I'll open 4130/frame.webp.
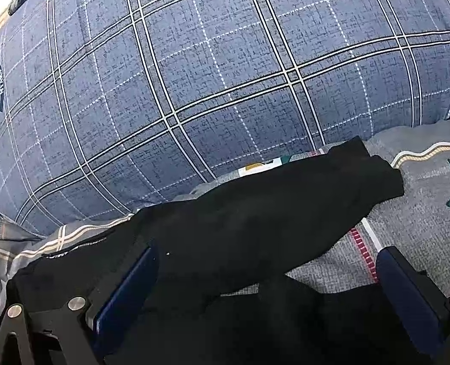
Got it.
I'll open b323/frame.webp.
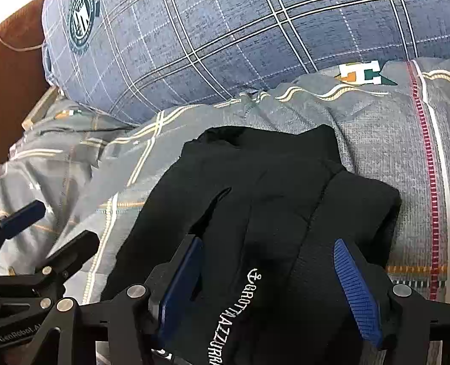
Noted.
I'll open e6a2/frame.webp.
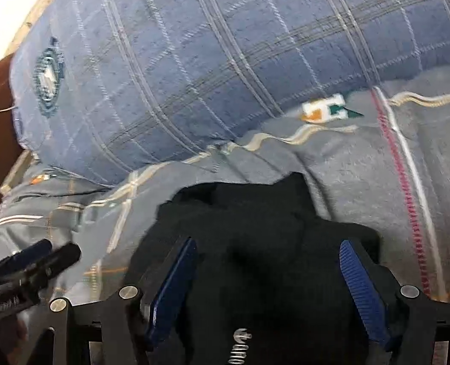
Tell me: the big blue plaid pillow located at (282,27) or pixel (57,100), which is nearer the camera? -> big blue plaid pillow located at (282,27)
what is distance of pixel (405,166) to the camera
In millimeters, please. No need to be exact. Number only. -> 176
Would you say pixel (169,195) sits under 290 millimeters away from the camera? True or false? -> false
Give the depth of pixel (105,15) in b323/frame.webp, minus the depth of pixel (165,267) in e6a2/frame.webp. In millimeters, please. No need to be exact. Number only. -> 311
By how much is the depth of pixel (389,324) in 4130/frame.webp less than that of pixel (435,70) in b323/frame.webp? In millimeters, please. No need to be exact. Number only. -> 85
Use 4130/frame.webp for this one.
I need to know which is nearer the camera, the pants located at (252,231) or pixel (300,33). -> pants located at (252,231)
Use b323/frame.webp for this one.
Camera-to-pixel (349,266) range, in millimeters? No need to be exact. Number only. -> 92
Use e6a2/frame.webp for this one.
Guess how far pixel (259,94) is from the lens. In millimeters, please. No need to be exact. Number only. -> 358
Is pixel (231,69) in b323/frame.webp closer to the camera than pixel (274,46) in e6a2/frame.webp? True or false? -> false
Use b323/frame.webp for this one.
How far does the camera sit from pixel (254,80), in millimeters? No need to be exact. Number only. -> 392
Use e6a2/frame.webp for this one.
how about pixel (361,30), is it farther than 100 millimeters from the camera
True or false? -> true
